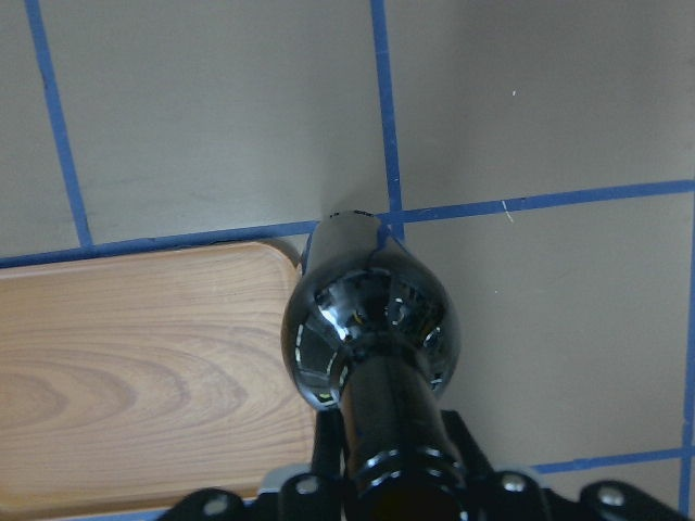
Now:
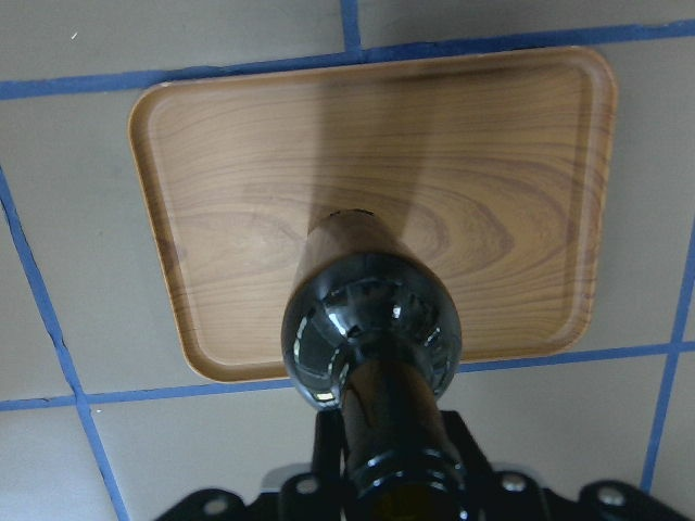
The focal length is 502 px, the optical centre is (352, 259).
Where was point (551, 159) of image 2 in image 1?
[264, 324]
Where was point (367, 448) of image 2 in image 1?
on the gripper
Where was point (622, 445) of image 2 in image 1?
out of view
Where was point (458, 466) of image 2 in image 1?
on the gripper
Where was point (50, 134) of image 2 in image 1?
out of view
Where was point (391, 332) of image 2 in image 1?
moved
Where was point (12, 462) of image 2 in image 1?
out of view
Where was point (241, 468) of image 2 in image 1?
out of view
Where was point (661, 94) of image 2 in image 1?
hidden
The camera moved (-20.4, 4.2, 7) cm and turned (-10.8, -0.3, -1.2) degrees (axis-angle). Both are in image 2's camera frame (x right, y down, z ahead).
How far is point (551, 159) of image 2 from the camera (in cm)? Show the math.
In image 1: (264, 324)
Lens distortion: small
Corrected for the turn = (264, 324) rotated by (10.8, 0.3, 1.2) degrees = (267, 227)
Parallax in x = 267 - 551 = -284 px
Pixels from centre = 267 - 352 = -85 px
Depth = (focal length * move right - pixels from centre * move ahead) / parallax = (502 * (-20.4) - (-85) * 7) / (-284) = (-10240.8 - (-595)) / (-284) = -9645.8 / (-284) = 34.0 cm
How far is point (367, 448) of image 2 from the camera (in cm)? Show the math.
In image 1: it moves with the camera, so can't triangulate
Estimated depth ~ 11.9 cm
